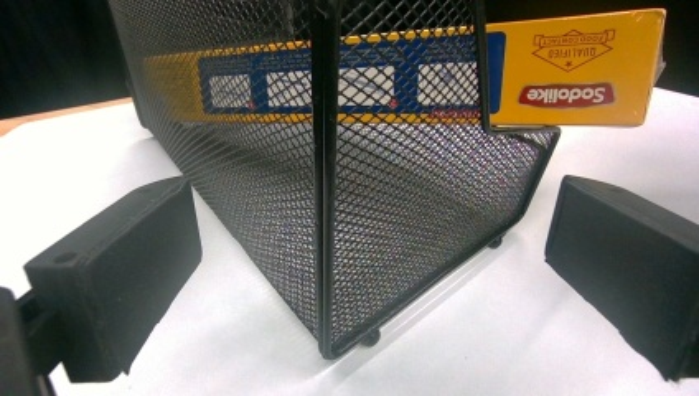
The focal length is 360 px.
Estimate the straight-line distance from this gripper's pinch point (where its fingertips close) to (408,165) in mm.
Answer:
25

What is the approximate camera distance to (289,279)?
0.566 ft

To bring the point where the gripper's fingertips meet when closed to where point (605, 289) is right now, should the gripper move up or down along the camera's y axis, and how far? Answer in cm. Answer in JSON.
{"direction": "down", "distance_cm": 1.8}

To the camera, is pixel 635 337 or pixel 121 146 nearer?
pixel 635 337

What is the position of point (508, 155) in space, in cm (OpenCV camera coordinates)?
(8.1, -2.2, 18.1)

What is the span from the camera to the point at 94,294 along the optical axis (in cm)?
5.7

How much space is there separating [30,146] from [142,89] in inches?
5.42

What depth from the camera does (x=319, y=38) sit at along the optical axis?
0.273ft

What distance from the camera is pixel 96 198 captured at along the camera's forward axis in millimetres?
266

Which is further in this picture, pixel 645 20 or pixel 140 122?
pixel 140 122

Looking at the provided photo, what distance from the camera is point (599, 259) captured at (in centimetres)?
7.9

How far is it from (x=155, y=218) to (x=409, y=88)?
0.078 m

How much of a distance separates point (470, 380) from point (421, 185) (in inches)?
3.83

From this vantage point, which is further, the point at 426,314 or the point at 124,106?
the point at 124,106

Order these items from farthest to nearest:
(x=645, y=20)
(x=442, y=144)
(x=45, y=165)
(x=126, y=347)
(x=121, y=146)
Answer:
(x=121, y=146), (x=45, y=165), (x=645, y=20), (x=442, y=144), (x=126, y=347)

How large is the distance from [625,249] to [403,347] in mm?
127

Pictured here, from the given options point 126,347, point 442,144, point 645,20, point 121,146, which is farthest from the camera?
point 121,146

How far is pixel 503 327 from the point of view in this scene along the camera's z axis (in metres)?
0.190

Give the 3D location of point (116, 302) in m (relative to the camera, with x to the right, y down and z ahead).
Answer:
(-0.040, 0.018, 0.061)

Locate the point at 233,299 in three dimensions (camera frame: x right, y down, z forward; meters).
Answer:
(-0.065, 0.056, 0.198)

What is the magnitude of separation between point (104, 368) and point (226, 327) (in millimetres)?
131

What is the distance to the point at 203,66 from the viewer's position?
6.14 inches

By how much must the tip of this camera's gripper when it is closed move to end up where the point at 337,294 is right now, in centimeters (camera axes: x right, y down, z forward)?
(-1.5, 3.6, 2.9)

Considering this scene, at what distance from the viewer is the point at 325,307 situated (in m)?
0.141

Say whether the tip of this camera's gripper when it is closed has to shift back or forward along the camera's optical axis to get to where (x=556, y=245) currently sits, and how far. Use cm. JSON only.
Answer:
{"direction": "back", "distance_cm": 2.0}

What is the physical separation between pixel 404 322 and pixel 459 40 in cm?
14.0

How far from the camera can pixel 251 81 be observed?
121 millimetres
